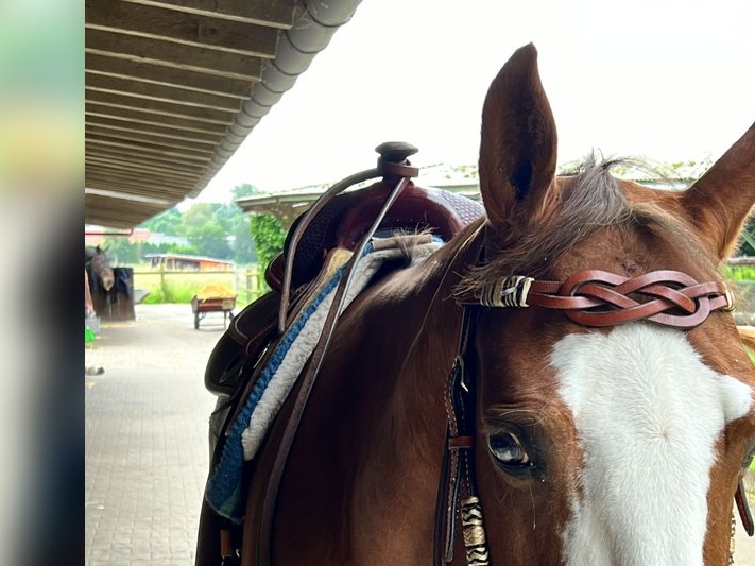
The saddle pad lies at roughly 152 cm from the camera.
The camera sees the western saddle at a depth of 180 cm.
